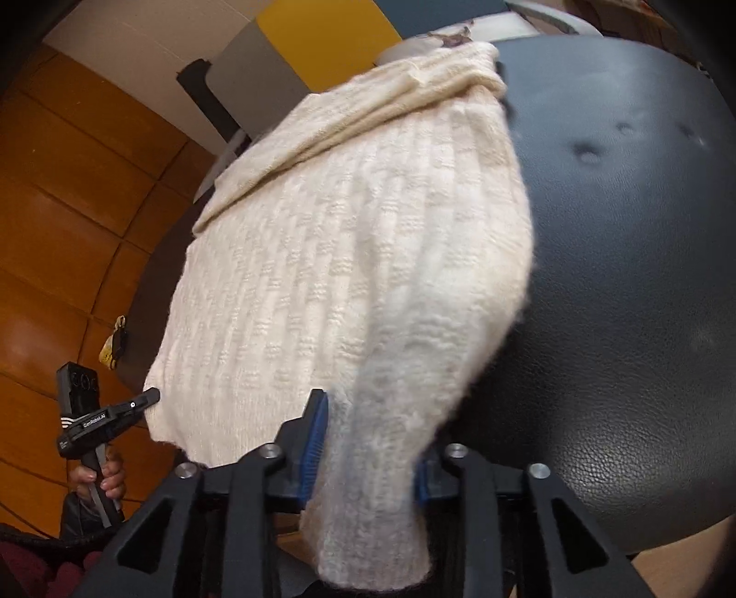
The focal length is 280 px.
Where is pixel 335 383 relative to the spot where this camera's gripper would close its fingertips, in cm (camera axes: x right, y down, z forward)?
(-1.5, -0.5, 0.9)

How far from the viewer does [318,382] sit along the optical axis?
14.5 cm

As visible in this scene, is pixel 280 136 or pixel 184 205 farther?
pixel 184 205

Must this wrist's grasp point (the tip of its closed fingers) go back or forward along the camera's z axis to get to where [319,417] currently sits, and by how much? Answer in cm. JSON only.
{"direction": "back", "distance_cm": 2.4}

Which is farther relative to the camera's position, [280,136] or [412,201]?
[280,136]

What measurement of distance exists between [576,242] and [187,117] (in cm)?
187.9

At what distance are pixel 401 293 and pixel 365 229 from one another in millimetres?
60

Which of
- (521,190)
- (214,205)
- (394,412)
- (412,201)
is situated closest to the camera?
(394,412)

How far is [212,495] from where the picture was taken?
2.48 inches

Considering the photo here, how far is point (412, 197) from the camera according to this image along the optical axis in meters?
0.156

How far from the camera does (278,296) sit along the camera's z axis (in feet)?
0.636

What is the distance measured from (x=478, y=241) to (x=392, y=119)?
18.9 cm

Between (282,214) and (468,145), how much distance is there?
0.560 ft

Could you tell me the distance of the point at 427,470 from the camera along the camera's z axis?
80 millimetres

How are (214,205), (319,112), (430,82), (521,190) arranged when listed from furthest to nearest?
1. (214,205)
2. (319,112)
3. (430,82)
4. (521,190)

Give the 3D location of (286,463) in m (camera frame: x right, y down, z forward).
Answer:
(-0.024, 0.046, 0.080)

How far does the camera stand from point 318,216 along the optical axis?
8.04 inches

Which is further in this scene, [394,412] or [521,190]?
[521,190]

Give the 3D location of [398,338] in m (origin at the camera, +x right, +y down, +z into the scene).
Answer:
(0.015, 0.007, 0.117)

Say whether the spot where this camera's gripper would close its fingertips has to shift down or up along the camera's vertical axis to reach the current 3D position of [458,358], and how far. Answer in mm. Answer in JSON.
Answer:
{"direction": "up", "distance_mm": 22}

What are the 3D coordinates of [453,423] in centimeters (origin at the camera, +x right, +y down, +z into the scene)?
(4.1, 4.6, 11.6)

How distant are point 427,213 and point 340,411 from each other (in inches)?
4.46

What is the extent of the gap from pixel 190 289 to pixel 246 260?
0.430 ft

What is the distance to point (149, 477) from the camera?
0.851m

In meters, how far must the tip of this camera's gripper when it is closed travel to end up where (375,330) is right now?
0.032

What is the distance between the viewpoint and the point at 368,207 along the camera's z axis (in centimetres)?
17.5

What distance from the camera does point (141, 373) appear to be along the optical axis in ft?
1.583
